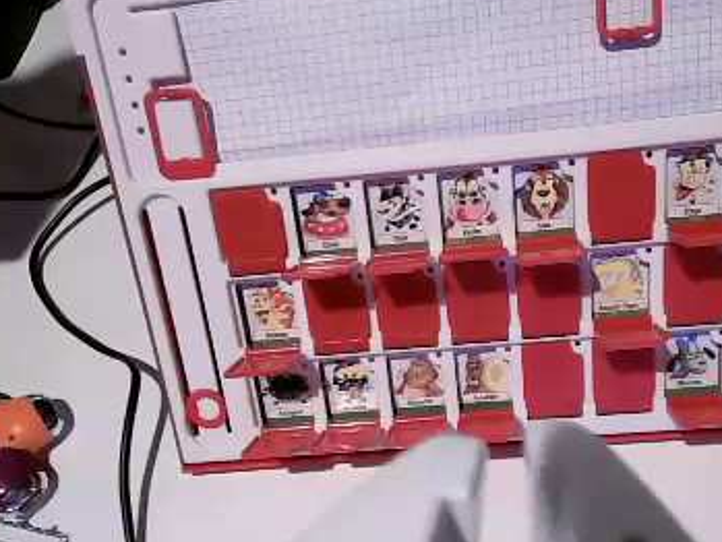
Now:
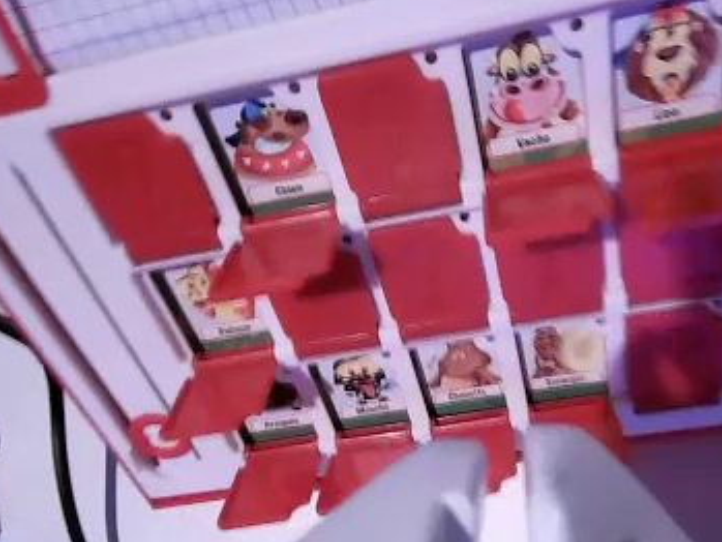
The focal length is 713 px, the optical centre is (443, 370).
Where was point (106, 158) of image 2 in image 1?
[234, 210]
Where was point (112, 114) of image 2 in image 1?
[245, 186]
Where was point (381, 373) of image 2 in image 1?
[365, 378]
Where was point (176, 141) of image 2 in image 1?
[275, 206]
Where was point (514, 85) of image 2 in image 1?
[463, 200]
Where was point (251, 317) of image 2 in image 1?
[289, 327]
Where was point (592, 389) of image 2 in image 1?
[502, 405]
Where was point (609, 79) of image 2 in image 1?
[512, 202]
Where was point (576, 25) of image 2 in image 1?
[495, 171]
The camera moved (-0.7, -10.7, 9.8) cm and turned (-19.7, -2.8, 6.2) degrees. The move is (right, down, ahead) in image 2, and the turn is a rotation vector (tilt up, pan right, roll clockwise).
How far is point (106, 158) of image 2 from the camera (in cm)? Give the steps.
Match in image 1: (234, 210)
Lens distortion: small
Corrected for the turn = (234, 210) rotated by (19.7, 2.8, -6.2) degrees = (212, -49)
Parallax in y = -49 - 158 = -207 px
Pixels from centre = -49 - 370 = -419 px
Depth = (focal length * move down - pixels from centre * move ahead) / parallax = (713 * (-10.7) - (-419) * 9.8) / (-207) = (-7629.1 - (-4106.2)) / (-207) = -3522.9 / (-207) = 17.0 cm
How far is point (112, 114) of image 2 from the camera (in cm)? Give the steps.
Match in image 1: (245, 186)
Lens distortion: small
Corrected for the turn = (245, 186) rotated by (19.7, 2.8, -6.2) degrees = (218, -82)
Parallax in y = -82 - 114 = -196 px
Pixels from centre = -82 - 370 = -452 px
Depth = (focal length * move down - pixels from centre * move ahead) / parallax = (713 * (-10.7) - (-452) * 9.8) / (-196) = (-7629.1 - (-4429.6)) / (-196) = -3199.5 / (-196) = 16.3 cm
